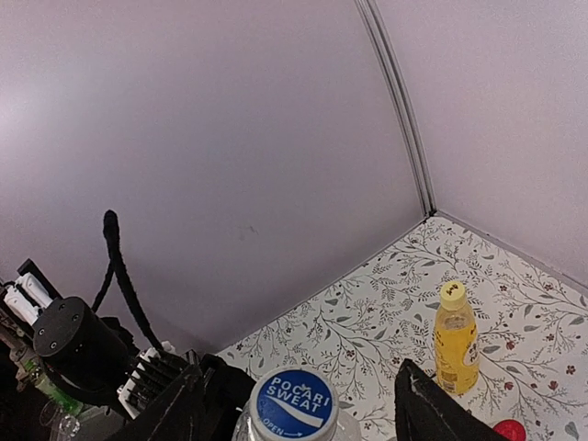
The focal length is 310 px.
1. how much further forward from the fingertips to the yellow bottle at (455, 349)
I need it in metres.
around 0.165 meters
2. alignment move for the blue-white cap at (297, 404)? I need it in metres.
0.001 meters left, then 0.006 meters down
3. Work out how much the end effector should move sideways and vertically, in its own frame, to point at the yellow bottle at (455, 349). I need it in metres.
0.195 meters right, then 0.196 meters down
